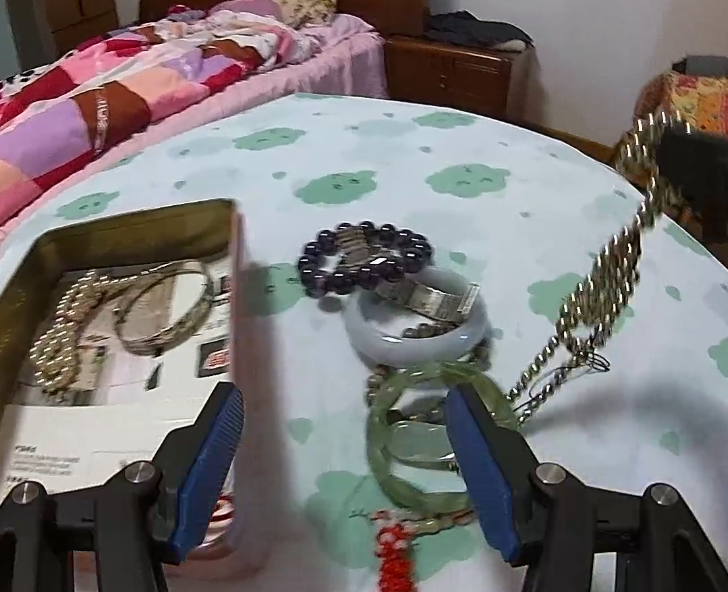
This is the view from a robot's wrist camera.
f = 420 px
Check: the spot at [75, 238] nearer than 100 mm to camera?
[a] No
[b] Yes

a

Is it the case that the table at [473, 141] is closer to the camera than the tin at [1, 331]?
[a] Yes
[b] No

b

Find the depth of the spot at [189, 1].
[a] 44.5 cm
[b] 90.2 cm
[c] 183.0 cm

c

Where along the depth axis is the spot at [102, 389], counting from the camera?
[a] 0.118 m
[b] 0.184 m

b

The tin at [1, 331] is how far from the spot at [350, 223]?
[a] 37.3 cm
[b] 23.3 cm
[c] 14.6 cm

b

